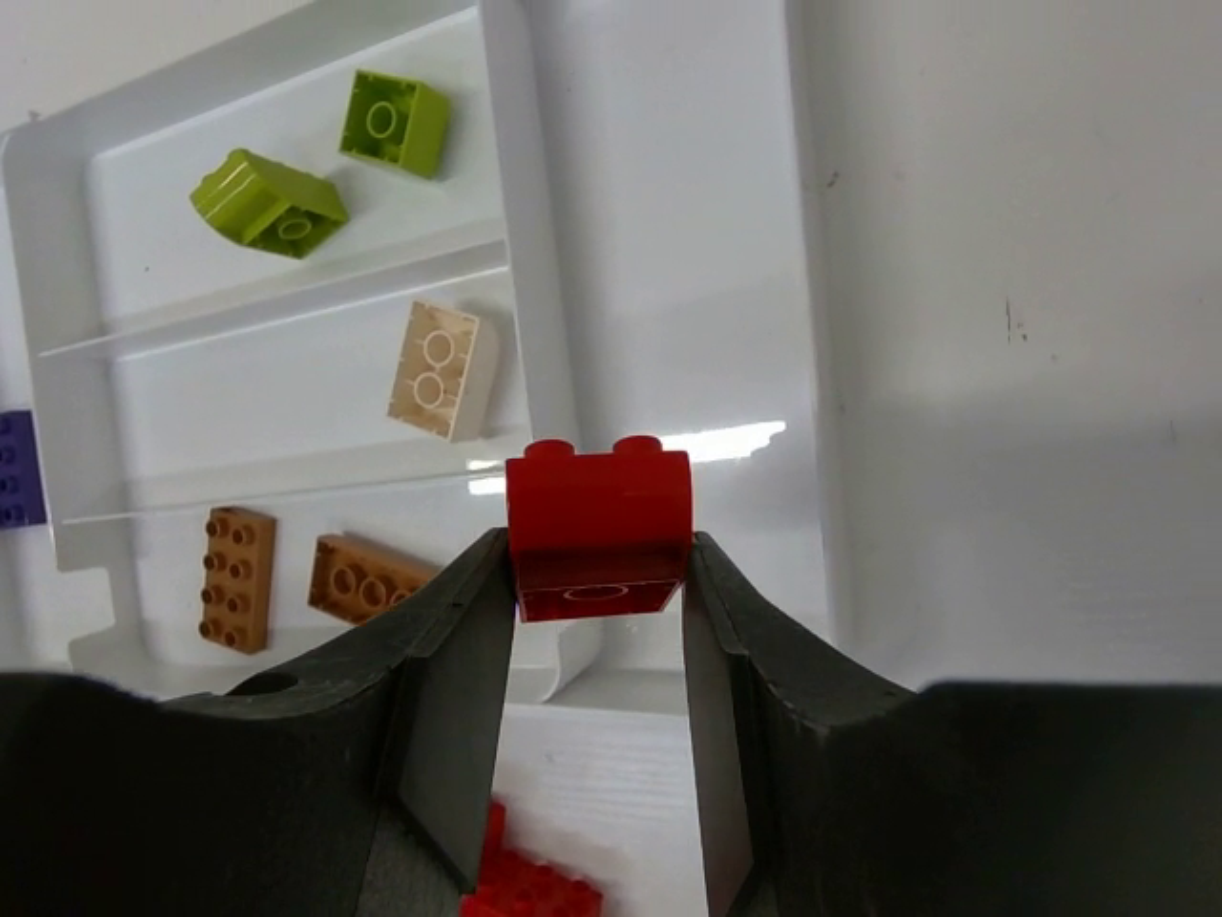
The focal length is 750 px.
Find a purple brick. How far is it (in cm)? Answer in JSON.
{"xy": [23, 507], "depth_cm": 40.2}
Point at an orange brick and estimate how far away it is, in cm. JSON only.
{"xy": [239, 554], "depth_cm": 33.8}
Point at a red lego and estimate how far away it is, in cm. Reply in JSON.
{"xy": [600, 524], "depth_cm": 12.3}
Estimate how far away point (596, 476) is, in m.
0.124
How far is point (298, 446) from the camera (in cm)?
33.4
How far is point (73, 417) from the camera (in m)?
0.361
